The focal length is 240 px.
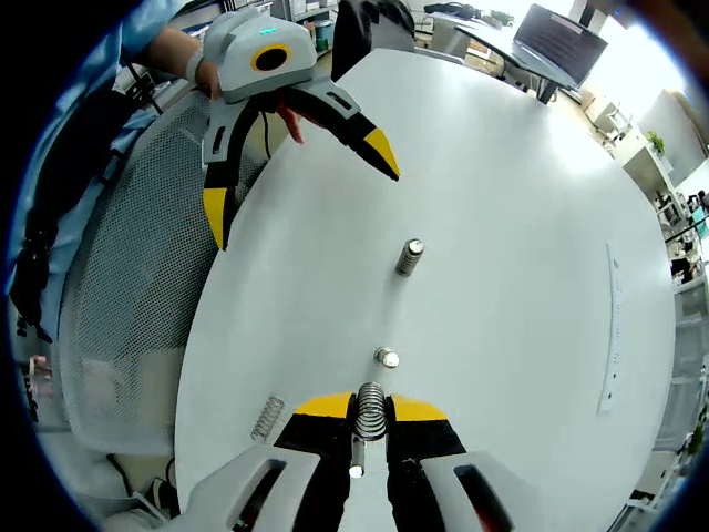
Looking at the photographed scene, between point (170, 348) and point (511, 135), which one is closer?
point (170, 348)

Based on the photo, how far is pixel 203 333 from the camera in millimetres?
209

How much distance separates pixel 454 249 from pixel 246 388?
260mm

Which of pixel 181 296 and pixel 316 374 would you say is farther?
pixel 181 296

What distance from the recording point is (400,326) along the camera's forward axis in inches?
8.49

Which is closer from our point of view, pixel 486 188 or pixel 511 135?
pixel 486 188

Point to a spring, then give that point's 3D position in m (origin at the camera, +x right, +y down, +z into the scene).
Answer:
[370,411], at (0.002, 0.060, 0.096)

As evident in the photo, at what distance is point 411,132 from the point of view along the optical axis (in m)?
0.284

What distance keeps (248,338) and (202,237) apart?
148 millimetres

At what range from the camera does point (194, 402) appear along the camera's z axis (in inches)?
7.38

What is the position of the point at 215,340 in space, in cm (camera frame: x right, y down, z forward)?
(-15.9, 6.4, 20.8)

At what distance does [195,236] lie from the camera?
0.773 feet

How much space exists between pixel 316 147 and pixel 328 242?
145 mm

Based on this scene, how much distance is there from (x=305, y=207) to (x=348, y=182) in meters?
0.059

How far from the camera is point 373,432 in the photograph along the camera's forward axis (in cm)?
8.6

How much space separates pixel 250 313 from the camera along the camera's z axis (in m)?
0.216

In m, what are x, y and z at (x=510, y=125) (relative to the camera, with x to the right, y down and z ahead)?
(0.273, -0.293, 0.307)

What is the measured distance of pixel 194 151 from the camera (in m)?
0.195
